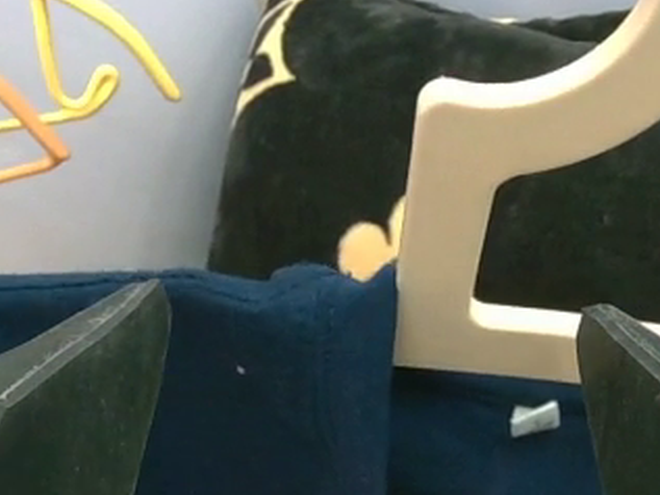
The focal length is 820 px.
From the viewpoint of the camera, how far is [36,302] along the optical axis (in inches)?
6.67

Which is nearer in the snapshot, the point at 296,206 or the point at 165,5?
the point at 296,206

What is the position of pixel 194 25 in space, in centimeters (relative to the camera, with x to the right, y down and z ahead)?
(-12.3, -20.2, 74.0)

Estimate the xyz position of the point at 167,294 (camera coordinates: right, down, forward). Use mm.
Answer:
(-32, 9, 163)

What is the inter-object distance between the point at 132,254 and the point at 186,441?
0.618 meters

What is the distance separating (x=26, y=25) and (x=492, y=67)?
0.350 meters

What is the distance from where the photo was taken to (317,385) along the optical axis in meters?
0.163

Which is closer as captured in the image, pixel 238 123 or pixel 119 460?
pixel 119 460

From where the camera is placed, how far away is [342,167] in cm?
58.5

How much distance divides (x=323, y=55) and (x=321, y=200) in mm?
123

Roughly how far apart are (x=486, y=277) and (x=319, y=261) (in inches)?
5.22

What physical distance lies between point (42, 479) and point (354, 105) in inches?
20.21

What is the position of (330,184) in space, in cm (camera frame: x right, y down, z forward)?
(0.1, -4.6, 58.9)

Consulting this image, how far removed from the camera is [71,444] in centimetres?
10.8

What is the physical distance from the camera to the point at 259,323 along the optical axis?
0.160 m

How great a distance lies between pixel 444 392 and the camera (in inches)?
7.69

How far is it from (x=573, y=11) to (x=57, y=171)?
1.485 ft

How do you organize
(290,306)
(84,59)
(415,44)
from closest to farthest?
(290,306) → (415,44) → (84,59)

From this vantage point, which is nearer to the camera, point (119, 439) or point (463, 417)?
point (119, 439)

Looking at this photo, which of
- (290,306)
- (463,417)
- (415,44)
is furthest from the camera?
(415,44)

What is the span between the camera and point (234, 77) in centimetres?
79.7

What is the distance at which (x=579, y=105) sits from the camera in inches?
5.51

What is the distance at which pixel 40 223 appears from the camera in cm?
68.8
